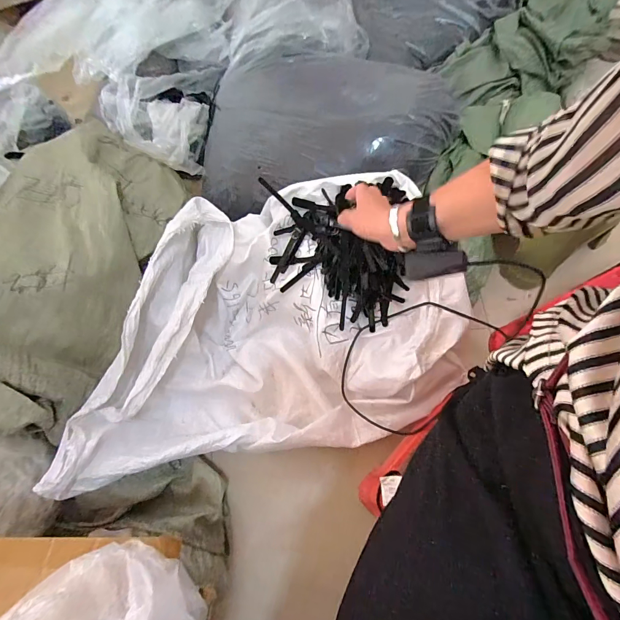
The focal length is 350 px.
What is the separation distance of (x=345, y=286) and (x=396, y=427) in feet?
0.87

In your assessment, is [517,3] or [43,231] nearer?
[43,231]

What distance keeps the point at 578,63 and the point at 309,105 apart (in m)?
0.71

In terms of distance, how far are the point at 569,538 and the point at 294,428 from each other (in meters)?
0.47

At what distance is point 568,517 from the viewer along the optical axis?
0.22 meters

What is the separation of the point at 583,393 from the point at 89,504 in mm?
740

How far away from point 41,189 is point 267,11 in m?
0.69

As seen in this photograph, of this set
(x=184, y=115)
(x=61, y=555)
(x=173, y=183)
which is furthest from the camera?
(x=184, y=115)

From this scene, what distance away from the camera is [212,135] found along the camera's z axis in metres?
0.86

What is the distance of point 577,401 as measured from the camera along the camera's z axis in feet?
0.72

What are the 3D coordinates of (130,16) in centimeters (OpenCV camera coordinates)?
(-44.9, -73.3, 87.5)

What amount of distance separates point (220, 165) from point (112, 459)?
2.137 ft

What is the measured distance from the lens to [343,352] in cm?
64.8

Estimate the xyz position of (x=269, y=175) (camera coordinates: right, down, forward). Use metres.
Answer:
(-0.088, -0.296, 0.769)

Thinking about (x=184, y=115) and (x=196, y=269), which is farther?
(x=184, y=115)

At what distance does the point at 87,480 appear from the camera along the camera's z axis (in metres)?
0.55

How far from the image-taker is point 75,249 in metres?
0.58

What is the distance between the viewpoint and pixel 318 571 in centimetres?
57.5

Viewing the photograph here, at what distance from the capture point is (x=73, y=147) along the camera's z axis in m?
0.64

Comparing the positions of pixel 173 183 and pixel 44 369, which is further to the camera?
pixel 173 183

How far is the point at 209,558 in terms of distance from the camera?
1.860ft

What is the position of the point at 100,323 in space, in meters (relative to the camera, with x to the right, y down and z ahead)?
(-0.365, 0.023, 0.612)

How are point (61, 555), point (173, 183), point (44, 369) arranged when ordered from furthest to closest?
point (173, 183), point (44, 369), point (61, 555)
